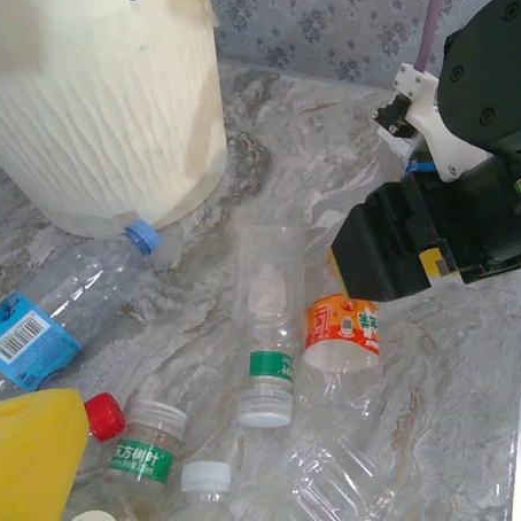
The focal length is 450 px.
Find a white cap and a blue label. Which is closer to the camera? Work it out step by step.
White cap: at (200, 475), depth ~ 29.0 cm
Blue label: at (16, 337), depth ~ 32.6 cm
Comparison: 29.0 < 32.6
Closer: white cap
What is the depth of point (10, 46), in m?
0.271
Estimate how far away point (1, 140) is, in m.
0.345
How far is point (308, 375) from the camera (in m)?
0.372
